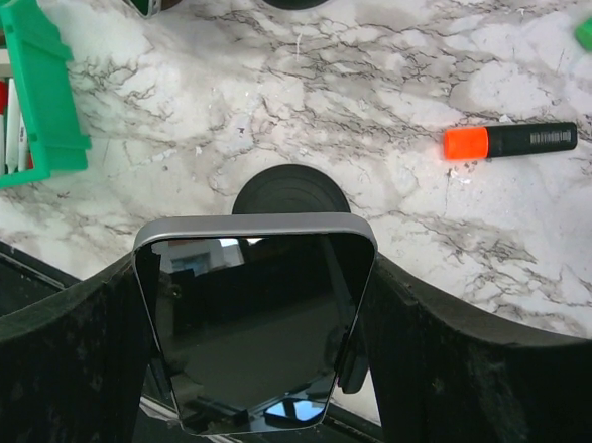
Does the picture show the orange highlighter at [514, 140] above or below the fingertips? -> The orange highlighter at [514, 140] appears above the fingertips in the picture.
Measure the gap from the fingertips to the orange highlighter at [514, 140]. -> Around 28.7 cm, I'd say.
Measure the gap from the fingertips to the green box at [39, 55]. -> Around 32.3 cm, I'd say.
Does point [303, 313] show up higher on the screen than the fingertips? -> No.
